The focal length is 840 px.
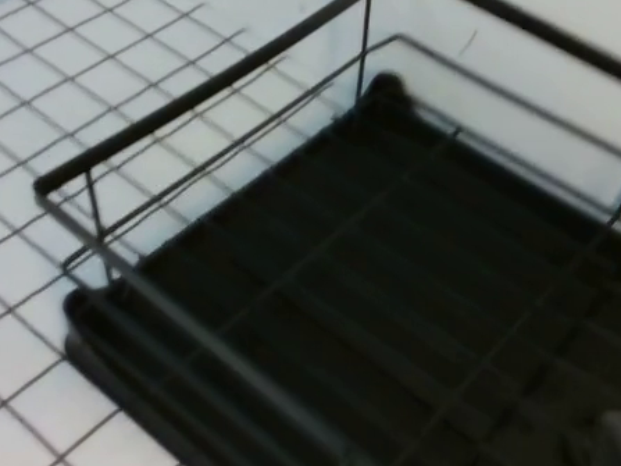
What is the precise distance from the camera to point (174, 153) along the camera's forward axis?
2.067 ft

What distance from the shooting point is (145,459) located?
0.461 meters

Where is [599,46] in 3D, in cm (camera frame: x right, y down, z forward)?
(17.3, -11.2, 50.8)

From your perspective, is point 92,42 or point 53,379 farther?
point 92,42

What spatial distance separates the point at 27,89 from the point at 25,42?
62 millimetres

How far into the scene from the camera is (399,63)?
640 mm

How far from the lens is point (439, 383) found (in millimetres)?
503

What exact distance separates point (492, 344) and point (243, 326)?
155mm

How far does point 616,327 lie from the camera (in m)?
0.541

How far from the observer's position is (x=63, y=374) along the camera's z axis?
0.494 meters

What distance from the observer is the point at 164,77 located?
0.687m

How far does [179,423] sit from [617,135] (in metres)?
0.330

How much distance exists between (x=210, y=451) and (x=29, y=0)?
1.553 feet

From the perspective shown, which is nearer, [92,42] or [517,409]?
[517,409]

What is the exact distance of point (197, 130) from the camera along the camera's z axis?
25.50 inches

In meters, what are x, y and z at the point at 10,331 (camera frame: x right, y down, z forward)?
(-0.182, 0.060, 0.513)

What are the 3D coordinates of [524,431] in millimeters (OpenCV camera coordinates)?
(124, 116, 490)

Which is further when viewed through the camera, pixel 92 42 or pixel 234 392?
pixel 92 42

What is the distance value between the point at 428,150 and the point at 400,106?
0.163 ft

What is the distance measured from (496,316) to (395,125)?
187 millimetres

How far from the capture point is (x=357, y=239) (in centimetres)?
57.5
